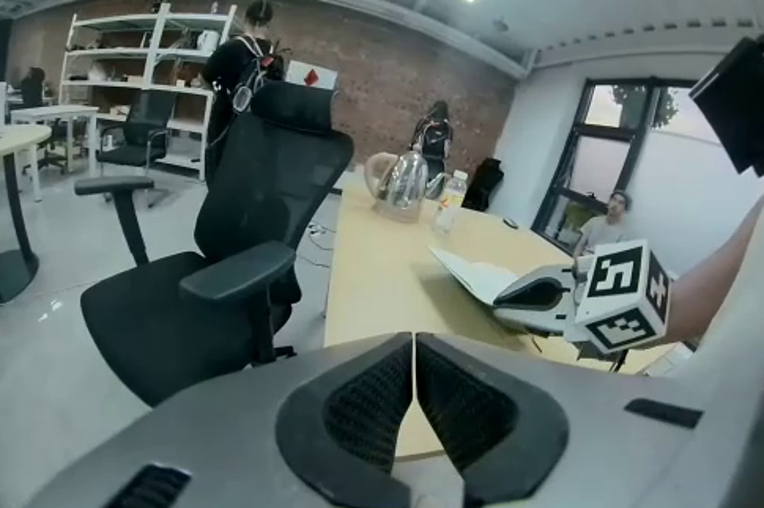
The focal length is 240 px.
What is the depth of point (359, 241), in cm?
52.1
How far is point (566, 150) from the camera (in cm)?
269.7
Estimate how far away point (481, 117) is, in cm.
339.6
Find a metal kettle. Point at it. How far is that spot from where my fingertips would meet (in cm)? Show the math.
Where the fingertips would meet: pixel (423, 329), depth ≈ 11.0 cm
Metal kettle: pixel (397, 180), depth ≈ 71.2 cm
Forward = object depth - fingertip depth = 71.2 - 11.0 = 60.2 cm
Right of the fingertips ≈ -3.5 cm
Down from the fingertips ≈ -17.6 cm
Straight-line distance = sqrt(forward^2 + right^2 + down^2) = sqrt(60.2^2 + (-3.5)^2 + (-17.6)^2) = 62.8 cm
